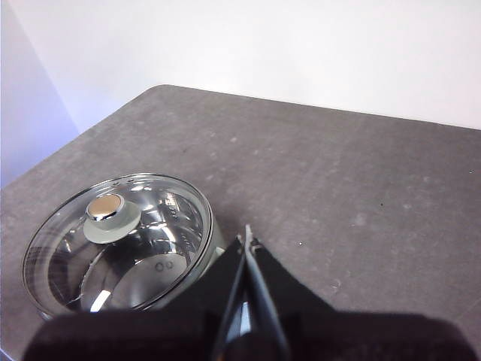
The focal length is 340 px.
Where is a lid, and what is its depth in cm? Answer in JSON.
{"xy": [150, 202], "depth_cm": 53.6}
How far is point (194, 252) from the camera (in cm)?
55.7
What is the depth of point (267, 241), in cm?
57.4
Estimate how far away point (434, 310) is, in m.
0.45
